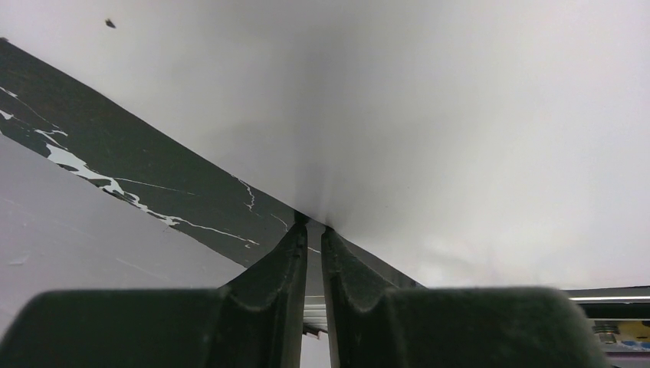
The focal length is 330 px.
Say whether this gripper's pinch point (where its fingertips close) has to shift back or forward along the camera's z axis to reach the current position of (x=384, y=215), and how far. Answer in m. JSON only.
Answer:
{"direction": "back", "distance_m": 0.021}

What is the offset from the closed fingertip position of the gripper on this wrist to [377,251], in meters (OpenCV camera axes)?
(0.031, 0.013, 0.010)

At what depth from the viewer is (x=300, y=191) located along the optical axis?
0.394 feet

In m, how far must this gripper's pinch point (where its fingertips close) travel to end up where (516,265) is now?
0.10

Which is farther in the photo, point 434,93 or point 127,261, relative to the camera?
point 127,261

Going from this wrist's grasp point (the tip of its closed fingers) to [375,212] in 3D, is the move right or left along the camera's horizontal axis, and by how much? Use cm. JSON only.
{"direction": "right", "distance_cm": 2.4}

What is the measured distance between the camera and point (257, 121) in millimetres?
91

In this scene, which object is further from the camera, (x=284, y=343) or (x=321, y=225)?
(x=321, y=225)

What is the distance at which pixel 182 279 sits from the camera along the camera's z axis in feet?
0.74

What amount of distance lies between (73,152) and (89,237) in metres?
0.09

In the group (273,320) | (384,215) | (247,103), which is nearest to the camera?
(273,320)

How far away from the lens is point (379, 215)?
129mm

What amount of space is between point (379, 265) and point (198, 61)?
134mm

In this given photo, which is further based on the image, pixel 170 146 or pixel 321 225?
pixel 321 225

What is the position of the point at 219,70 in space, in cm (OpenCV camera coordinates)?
(-2.3, -2.7, 7.7)

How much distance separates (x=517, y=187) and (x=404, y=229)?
0.05 m

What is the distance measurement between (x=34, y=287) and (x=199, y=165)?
0.13 meters

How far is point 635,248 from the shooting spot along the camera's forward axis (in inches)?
5.06

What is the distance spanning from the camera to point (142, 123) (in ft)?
0.32

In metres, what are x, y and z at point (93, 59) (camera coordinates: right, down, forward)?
(-0.054, -0.030, 0.078)

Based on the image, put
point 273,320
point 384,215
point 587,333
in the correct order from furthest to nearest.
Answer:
point 384,215 → point 273,320 → point 587,333

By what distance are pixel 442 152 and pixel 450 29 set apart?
3.8 cm

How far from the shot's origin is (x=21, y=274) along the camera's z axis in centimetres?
15.9

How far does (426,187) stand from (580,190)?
0.149 ft

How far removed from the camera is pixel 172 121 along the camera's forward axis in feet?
0.31

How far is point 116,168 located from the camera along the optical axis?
121 mm

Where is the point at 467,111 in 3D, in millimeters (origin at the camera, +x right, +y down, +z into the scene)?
(36, -18, 80)
